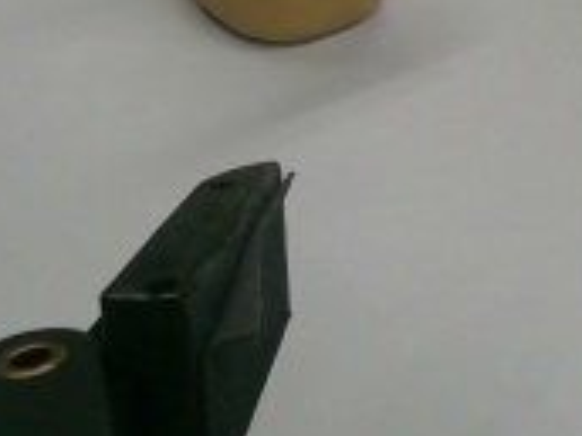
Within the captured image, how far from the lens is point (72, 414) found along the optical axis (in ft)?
0.215

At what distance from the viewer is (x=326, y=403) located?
19.0cm

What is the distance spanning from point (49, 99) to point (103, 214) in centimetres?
5.2

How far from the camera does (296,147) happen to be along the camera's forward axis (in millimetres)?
250

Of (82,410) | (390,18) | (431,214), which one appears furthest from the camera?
(390,18)

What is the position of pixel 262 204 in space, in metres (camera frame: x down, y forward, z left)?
(-0.002, 0.095, 0.003)

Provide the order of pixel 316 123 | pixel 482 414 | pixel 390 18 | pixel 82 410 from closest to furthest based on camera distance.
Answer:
pixel 82 410, pixel 482 414, pixel 316 123, pixel 390 18

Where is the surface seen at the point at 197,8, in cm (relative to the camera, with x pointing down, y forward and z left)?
(-8.2, 29.3, 3.5)

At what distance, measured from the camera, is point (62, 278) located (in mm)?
206

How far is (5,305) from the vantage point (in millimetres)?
199

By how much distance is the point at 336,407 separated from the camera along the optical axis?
0.621 ft

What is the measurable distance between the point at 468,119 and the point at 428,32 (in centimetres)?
5.5

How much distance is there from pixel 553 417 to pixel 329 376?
6.2 centimetres

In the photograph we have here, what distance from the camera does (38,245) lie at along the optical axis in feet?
0.697

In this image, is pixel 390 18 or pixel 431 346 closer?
pixel 431 346

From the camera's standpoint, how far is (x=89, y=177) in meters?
0.231

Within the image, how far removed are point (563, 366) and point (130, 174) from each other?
0.461 feet

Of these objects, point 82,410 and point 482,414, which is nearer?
point 82,410

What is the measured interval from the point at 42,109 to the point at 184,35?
0.201ft

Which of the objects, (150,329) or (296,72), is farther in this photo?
(296,72)

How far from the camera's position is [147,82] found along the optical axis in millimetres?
262

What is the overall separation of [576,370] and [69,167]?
0.527 ft

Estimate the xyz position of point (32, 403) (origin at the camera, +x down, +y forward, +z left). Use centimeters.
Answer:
(1.6, 6.8, 2.1)
